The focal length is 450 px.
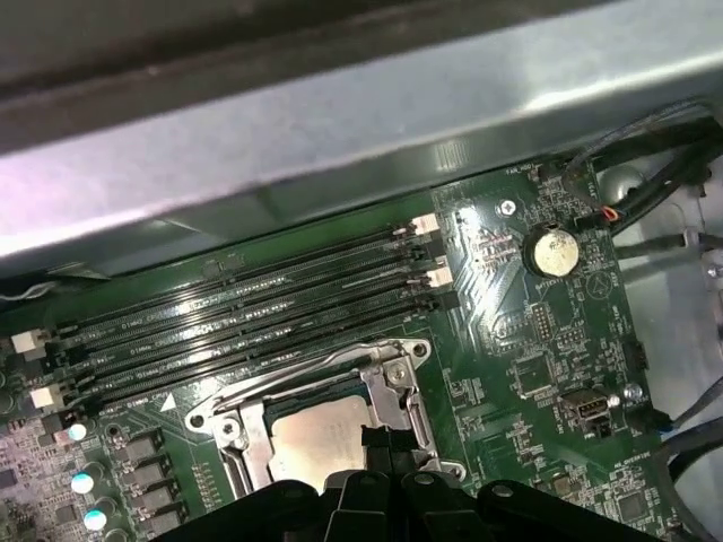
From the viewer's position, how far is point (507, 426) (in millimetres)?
195

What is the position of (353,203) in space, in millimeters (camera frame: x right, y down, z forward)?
(-3, -29, 178)

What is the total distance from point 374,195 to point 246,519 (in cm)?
12.2

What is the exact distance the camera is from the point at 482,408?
0.634 feet

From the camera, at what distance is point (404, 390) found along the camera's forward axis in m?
0.183

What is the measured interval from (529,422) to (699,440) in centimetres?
6.2

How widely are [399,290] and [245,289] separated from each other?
62 mm

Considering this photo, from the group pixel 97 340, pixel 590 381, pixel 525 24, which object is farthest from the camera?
pixel 590 381

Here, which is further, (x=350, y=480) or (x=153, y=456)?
(x=153, y=456)

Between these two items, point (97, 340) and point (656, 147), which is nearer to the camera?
point (97, 340)

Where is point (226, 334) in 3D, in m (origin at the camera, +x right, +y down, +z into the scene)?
(-0.054, 0.023, 0.179)

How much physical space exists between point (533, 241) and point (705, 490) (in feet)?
0.532

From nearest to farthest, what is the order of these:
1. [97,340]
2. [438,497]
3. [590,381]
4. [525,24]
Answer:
[525,24]
[438,497]
[97,340]
[590,381]

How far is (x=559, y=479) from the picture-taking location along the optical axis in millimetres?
198

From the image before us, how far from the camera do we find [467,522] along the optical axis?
89 millimetres

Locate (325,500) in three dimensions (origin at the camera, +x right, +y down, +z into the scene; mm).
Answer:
(-9, 54, 107)

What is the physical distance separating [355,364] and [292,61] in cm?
16.0

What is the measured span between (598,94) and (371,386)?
15.7 cm

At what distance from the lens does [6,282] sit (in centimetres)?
14.3

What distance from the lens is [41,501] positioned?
175 millimetres

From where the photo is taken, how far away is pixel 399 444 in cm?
14.8

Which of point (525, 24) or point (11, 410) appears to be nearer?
point (525, 24)

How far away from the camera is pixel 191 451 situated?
0.180 metres
